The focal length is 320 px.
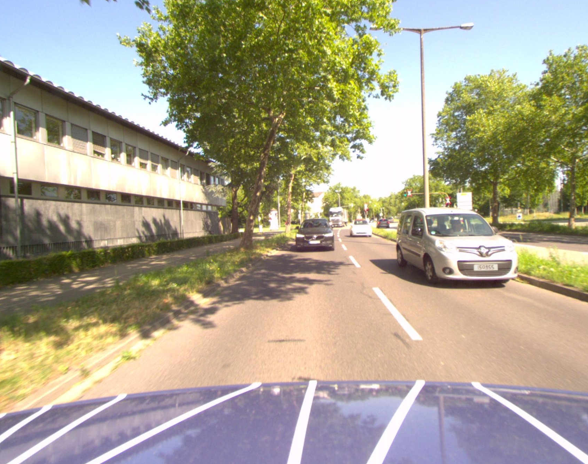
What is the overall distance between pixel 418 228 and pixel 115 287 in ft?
29.8

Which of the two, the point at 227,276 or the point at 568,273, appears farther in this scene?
the point at 227,276

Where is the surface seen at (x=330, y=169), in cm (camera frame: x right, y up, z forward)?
(478, 766, 3859)

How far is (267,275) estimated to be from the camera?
977 centimetres

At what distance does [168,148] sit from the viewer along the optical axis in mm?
27739

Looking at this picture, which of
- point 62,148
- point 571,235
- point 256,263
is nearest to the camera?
point 256,263

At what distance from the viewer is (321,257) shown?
548 inches

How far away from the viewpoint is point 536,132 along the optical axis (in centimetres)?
2193

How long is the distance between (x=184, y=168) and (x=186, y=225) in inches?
216

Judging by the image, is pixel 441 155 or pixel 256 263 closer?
pixel 256 263

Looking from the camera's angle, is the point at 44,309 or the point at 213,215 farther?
the point at 213,215

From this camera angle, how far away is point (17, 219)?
1488cm

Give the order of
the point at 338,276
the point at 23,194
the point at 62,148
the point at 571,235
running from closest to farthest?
the point at 338,276 → the point at 23,194 → the point at 62,148 → the point at 571,235

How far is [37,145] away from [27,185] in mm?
2231

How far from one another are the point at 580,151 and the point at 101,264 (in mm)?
29045

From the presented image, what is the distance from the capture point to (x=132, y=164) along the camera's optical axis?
23509mm

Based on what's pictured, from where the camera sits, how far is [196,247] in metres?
22.2

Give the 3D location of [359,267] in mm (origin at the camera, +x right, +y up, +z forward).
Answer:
(2274, -1180, 10568)

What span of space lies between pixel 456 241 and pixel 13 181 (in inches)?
710

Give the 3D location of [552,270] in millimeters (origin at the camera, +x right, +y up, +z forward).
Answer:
(6093, -914, 7063)

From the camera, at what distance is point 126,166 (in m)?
22.4

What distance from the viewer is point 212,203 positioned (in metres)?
36.8

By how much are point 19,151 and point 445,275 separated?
18.2 metres
